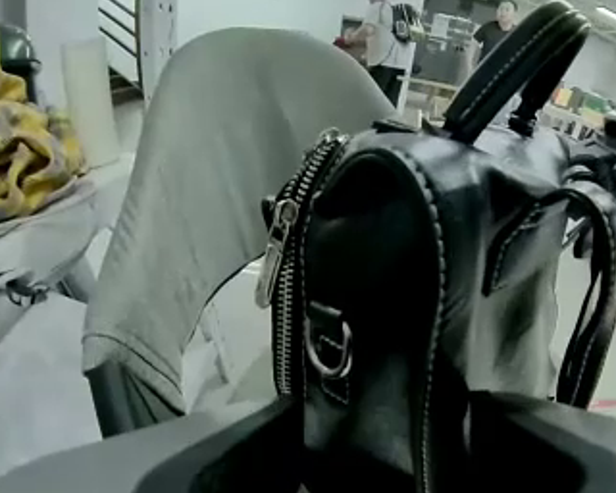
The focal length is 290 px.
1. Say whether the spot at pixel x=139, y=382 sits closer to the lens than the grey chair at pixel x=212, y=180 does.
Yes
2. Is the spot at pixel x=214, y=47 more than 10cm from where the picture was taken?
Yes
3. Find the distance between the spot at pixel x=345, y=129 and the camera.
About 37.9cm from the camera.
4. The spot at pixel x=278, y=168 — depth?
Around 36.3cm.
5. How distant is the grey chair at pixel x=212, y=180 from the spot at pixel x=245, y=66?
Around 13.5cm.
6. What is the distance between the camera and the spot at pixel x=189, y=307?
Looks like 26.9cm.
